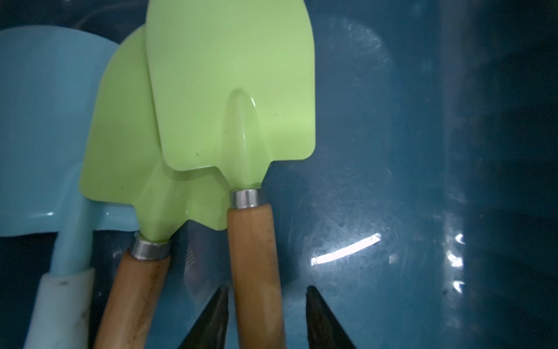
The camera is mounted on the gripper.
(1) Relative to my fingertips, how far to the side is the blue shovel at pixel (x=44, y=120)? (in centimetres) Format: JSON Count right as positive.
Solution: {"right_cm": -8.8}
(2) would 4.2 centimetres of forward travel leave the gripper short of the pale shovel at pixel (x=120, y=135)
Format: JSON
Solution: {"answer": false}
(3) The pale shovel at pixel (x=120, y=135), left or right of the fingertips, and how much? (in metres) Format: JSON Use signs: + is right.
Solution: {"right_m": -0.064}
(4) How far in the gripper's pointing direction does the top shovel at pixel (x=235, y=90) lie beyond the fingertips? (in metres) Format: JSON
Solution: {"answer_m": 0.028}
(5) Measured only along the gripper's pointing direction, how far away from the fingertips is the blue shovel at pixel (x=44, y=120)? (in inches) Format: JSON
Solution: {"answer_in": 0.5}
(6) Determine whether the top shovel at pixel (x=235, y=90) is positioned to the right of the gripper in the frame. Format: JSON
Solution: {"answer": false}
